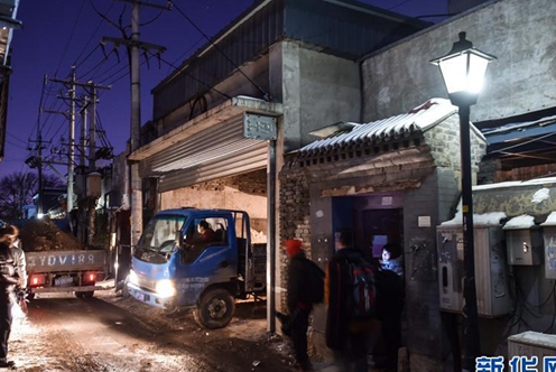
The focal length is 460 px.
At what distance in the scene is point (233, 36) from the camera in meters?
11.7

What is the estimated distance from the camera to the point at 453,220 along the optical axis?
20.1 ft

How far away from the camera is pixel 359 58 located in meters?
10.8

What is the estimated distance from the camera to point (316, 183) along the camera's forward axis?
27.7ft

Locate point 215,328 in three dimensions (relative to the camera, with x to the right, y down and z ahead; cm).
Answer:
(-131, 300, 952)

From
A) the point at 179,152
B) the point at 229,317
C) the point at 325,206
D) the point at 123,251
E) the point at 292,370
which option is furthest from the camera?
the point at 123,251

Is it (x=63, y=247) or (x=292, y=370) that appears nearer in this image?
(x=292, y=370)

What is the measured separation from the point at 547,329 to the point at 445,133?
2774 mm

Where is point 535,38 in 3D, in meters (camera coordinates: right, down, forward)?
(4.13, -2.37, 7.60)

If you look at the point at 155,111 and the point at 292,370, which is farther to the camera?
the point at 155,111

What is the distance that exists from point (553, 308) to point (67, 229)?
93.2 feet

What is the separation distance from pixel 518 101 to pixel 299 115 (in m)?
4.01

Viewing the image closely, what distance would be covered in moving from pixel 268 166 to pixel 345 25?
396cm

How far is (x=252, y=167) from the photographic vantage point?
1052cm

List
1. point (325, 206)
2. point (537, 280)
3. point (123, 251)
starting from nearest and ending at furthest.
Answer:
point (537, 280)
point (325, 206)
point (123, 251)

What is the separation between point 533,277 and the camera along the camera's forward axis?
5581mm

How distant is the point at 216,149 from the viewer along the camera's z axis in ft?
36.6

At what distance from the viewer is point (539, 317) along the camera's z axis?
5478mm

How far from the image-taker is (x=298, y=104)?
9.76 meters

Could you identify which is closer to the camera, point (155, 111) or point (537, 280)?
point (537, 280)

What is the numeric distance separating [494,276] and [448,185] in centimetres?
144

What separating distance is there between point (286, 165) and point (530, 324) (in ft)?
16.8

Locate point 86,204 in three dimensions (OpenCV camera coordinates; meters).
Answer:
(-9.43, 0.91, 22.15)
